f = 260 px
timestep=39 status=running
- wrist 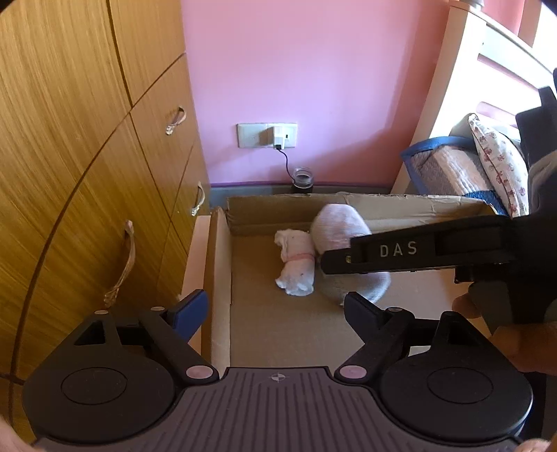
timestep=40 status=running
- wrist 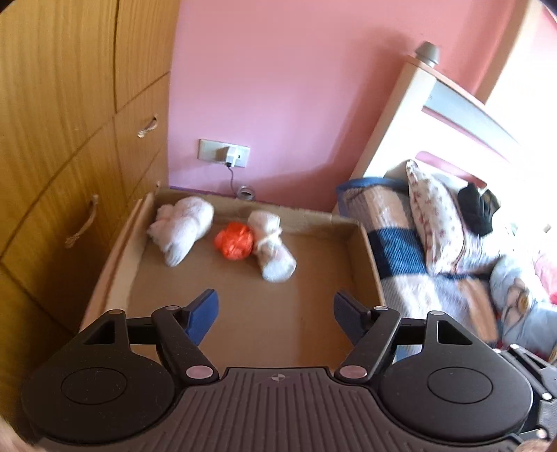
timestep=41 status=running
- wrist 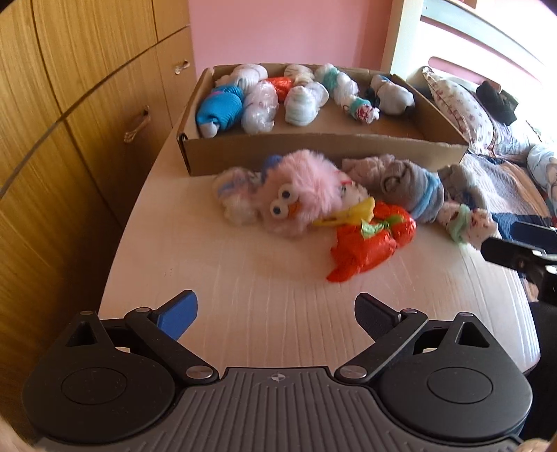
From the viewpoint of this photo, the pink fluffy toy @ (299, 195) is 18.4 cm away.
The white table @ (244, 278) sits 18.6 cm from the camera.
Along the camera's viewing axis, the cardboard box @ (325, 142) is 22.7 cm out.
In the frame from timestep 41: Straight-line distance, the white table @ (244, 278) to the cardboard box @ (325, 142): 14.1 cm.
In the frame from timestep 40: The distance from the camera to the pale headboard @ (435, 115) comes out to 64.1 cm.
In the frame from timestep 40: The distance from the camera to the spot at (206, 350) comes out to 26.8 cm.
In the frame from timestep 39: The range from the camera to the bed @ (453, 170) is 56.2 cm.
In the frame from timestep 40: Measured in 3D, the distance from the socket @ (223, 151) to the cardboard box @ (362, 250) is 64.3 cm.
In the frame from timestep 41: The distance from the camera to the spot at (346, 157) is 23.9 cm.
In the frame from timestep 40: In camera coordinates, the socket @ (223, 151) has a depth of 83.9 cm.
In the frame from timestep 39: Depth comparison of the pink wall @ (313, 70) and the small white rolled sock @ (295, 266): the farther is the pink wall.
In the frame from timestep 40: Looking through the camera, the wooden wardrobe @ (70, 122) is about 25.7 cm away.
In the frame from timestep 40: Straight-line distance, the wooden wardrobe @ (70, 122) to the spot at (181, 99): 49.7 cm.
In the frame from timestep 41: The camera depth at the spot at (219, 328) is 16.3 cm.
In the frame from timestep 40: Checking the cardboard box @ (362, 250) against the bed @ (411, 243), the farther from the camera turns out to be the bed.
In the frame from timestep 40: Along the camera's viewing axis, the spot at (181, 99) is 68.2 cm out.
